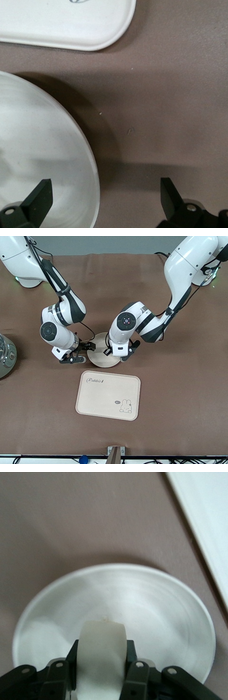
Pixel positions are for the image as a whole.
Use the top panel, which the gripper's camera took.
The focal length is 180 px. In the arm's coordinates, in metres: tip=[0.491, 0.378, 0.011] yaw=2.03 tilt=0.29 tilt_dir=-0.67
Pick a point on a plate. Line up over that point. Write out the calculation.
Plate: pixel (22, 143)
Going straight down, the gripper lands at: (106, 181)
Error right in the picture ≈ -0.093 m
Error up in the picture ≈ 0.024 m
Picture right, in the arm's axes = (cos(yaw), sin(yaw)) = (cos(2.03), sin(2.03)) = (-0.443, 0.896)
Picture up, in the arm's axes = (-sin(yaw), cos(yaw)) = (-0.896, -0.443)
Move = error right × picture right + error up × picture up = -0.093 × (-0.443, 0.896) + 0.024 × (-0.896, -0.443) = (0.020, -0.094) m
New position = tip + move = (0.491, 0.378) + (0.020, -0.094) = (0.511, 0.284) m
Length of the move = √(0.020² + (-0.094)²) = 0.096 m
Already lined up (within 0.02 m)? 0.096 ≥ 0.02, so no
